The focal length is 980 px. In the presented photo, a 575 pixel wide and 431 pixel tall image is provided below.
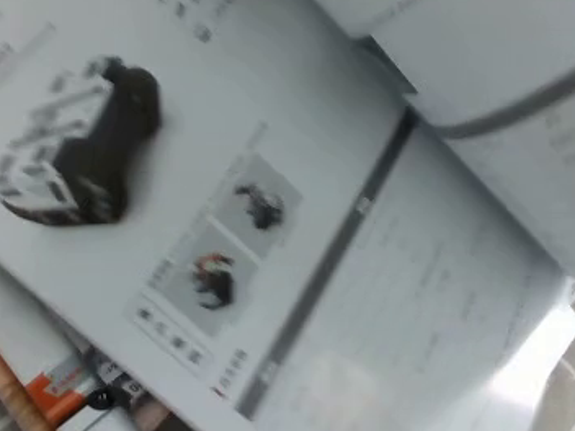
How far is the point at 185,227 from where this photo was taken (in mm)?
349

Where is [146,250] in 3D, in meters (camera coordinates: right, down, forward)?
(-0.049, 0.012, 0.337)

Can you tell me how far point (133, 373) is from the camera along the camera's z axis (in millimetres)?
318

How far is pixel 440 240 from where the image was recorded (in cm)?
41.8

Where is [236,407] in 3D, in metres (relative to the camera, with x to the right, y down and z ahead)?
(-0.017, 0.066, 0.334)

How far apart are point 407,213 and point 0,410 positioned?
0.603ft

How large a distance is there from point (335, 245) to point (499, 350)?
0.285ft

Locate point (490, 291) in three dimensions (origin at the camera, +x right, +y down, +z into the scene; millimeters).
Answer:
(85, 32, 424)

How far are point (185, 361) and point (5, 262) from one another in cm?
6.9

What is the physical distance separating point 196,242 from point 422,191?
0.116 meters

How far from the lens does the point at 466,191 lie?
437 millimetres

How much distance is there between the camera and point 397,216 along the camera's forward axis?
0.409m

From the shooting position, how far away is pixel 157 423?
0.323m

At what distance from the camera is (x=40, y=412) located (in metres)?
0.306

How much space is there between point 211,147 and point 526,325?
160 millimetres

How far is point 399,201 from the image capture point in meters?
0.413

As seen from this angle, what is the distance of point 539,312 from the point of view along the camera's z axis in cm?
43.6

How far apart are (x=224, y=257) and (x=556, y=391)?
0.638 feet
